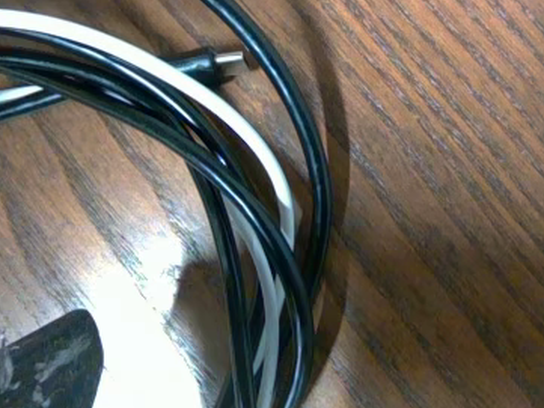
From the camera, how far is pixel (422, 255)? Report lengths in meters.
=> 0.111 meters
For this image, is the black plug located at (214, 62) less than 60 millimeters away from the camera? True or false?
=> false
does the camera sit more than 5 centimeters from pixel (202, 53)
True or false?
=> true
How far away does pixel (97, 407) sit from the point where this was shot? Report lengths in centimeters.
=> 12.6 centimeters
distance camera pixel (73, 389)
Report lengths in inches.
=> 3.7 inches
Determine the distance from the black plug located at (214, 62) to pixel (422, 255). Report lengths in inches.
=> 2.7 inches
